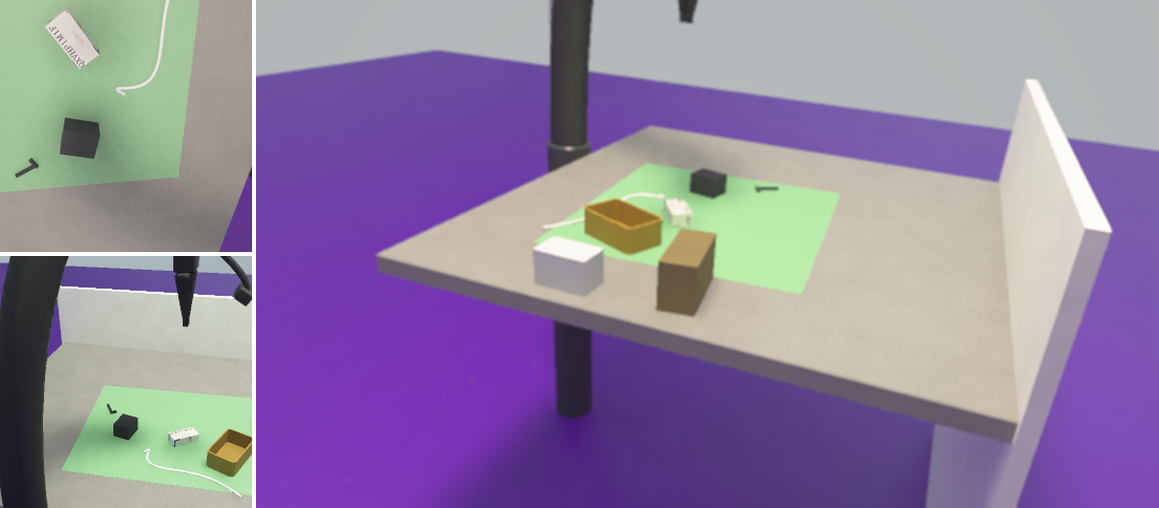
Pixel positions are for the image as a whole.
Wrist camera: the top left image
**Question:** From where the camera stands, is point 119,83 or the box at 72,38 closer? Return JSON.
**Answer:** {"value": "box at 72,38"}

**Question:** What's the camera depth reading for the block at 79,138, in inches? Return JSON.
**Answer:** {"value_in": 15.6}

**Question:** Which is the closer of the two, point 41,5 or point 126,132? Return JSON.
**Answer:** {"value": "point 41,5"}

**Question:** distance camera the hex key at 28,168
[inches] Return JSON.
**Answer:** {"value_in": 17.7}

**Question:** please estimate depth for point 245,38
[inches] Return JSON.
**Answer:** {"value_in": 15.6}

**Question:** Distance of point 245,38 relative to the block at 79,138, in inches? Return JSON.
**Answer:** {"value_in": 10.3}

